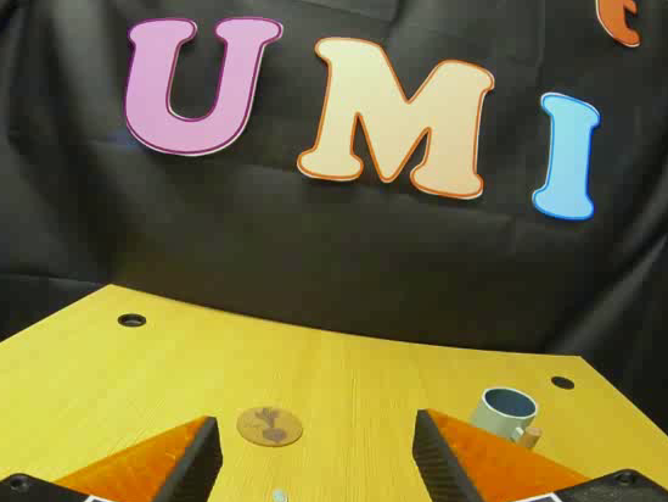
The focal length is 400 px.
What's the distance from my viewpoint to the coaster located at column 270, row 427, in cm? 43.6
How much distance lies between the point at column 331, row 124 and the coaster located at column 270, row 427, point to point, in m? 0.544
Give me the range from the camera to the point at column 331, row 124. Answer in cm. 64.7
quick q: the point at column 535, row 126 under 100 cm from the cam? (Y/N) Y
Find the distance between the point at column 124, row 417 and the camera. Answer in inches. 15.1
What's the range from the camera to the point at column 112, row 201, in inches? 26.8
